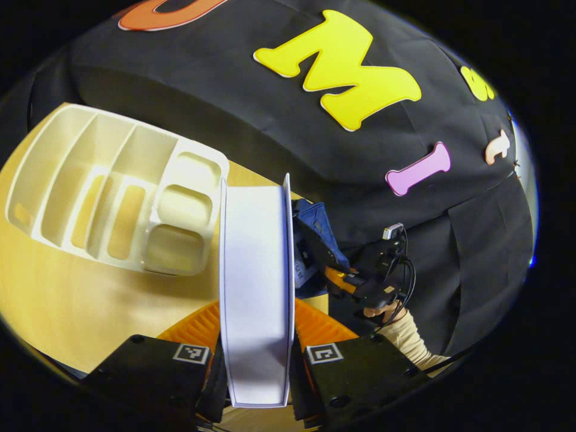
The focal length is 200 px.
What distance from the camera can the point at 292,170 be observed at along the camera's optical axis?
0.575m

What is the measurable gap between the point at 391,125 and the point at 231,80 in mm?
400

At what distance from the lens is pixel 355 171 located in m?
0.573

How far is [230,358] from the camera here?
0.076 m

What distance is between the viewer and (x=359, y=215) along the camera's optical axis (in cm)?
80.8

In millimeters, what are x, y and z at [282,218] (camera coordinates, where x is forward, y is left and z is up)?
(111, 3, -1)

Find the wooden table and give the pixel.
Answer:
(58, 300)

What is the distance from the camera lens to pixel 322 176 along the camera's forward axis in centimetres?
59.9

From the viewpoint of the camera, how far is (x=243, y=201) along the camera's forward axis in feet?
0.362

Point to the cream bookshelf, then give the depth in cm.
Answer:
(117, 192), 26.1 cm

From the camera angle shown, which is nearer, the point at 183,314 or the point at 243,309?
the point at 243,309

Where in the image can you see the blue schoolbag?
(317,234)

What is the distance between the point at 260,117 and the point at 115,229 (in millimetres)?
410

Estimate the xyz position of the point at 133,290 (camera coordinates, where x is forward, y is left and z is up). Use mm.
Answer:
(234, 276, -157)

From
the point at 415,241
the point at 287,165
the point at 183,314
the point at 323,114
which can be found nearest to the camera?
the point at 183,314

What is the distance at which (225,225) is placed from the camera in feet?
0.341

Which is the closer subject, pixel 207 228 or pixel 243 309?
pixel 243 309

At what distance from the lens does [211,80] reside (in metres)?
0.261

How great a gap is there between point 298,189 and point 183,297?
53.5 centimetres

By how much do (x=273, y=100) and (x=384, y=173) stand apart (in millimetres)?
438
